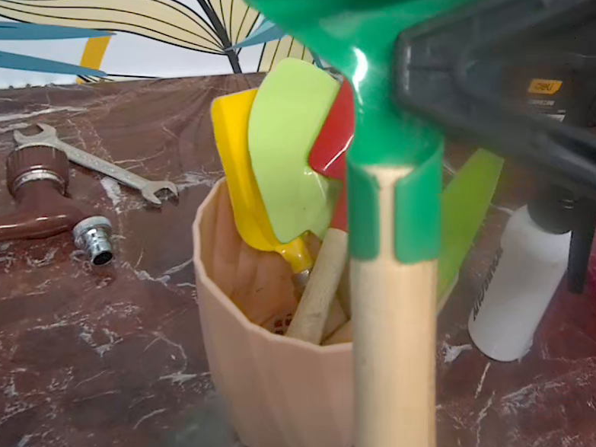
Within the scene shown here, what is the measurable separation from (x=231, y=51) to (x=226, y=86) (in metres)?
0.067

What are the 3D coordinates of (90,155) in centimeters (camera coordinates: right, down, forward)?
(-17.1, -6.0, 49.9)

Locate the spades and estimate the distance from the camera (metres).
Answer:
(282, 149), 0.307 metres

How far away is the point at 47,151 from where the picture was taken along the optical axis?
0.438 m

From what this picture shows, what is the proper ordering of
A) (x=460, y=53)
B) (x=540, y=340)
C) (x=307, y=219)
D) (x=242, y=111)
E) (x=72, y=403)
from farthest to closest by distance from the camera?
(x=540, y=340) → (x=72, y=403) → (x=307, y=219) → (x=242, y=111) → (x=460, y=53)

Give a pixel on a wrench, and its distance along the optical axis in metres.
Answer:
(95, 161), 0.485 metres

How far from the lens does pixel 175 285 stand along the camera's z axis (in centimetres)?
40.9

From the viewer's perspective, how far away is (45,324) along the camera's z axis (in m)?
0.383

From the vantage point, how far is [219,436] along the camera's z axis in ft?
0.341

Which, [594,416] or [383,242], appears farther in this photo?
[594,416]

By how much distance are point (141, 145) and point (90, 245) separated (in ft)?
0.435

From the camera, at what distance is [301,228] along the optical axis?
0.319m

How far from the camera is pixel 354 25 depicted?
11.9 centimetres

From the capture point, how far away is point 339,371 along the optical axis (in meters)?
0.241

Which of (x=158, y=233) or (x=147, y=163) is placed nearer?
(x=158, y=233)

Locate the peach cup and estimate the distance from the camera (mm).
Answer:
(266, 389), 263 mm

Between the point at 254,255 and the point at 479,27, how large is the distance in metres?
0.235

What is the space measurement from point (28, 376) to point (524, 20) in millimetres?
349

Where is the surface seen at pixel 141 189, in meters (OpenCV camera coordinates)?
(-0.121, -0.030, 0.466)

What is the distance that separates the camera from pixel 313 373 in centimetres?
24.2
